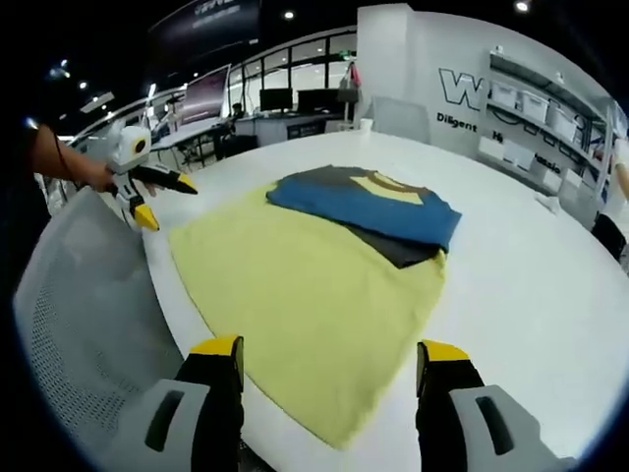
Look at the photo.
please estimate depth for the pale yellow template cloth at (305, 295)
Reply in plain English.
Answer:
Around 19.6cm.
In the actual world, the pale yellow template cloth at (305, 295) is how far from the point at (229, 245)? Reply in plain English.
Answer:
I get 13.1cm.
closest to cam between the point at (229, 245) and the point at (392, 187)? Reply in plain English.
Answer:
Looks like the point at (229, 245).
